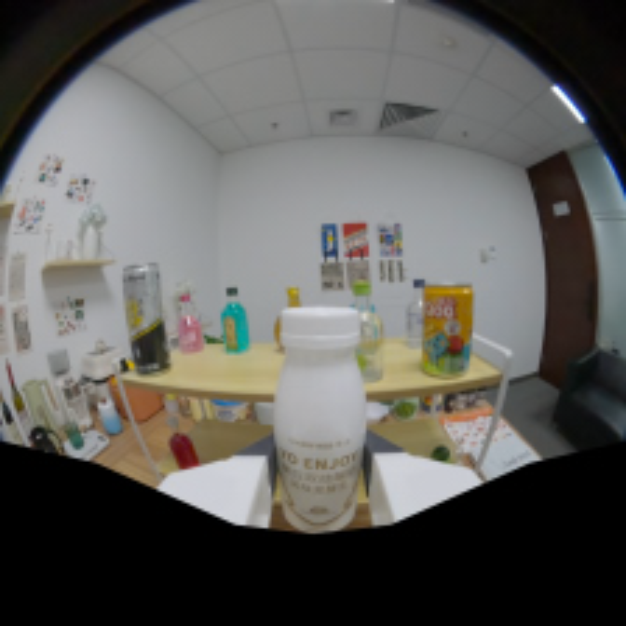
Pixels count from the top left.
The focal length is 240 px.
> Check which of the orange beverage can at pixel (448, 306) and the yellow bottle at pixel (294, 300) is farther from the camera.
yellow bottle
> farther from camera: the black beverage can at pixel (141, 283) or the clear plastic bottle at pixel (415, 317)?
clear plastic bottle
